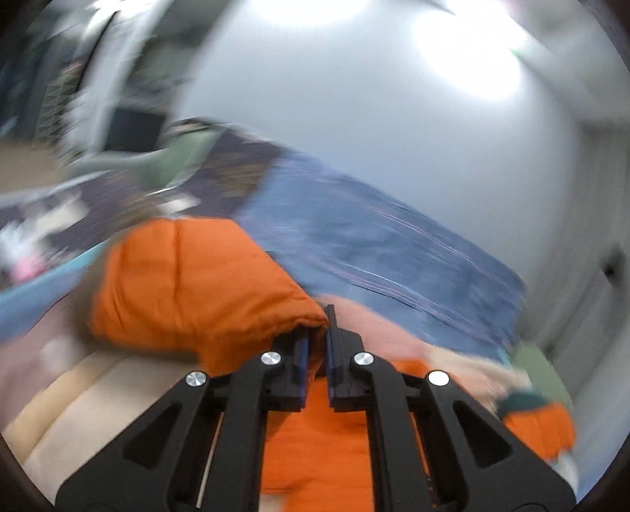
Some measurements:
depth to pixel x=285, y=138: 123 centimetres
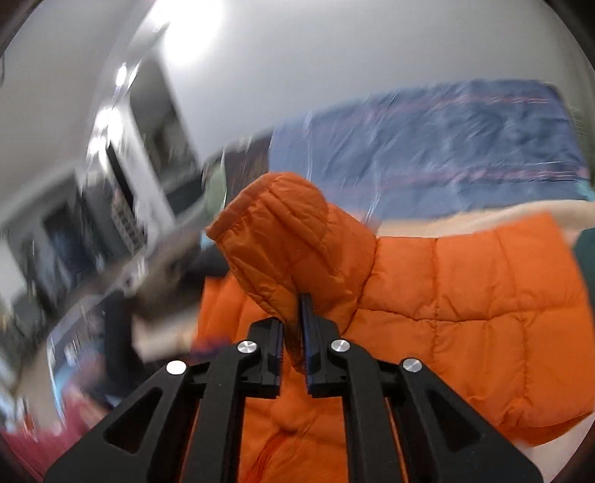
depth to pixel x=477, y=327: 19 centimetres
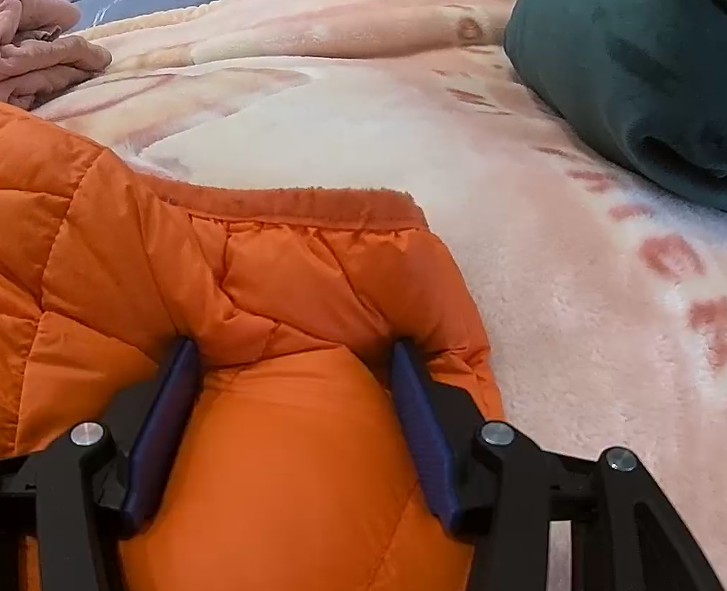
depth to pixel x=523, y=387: 11 centimetres
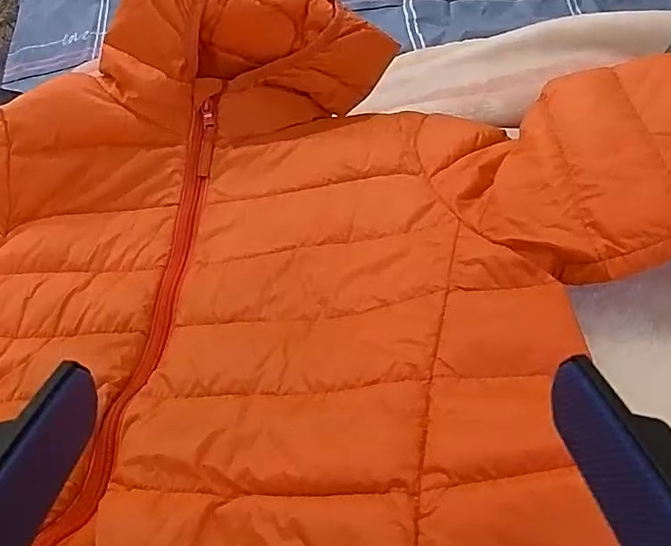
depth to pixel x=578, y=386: 10 centimetres
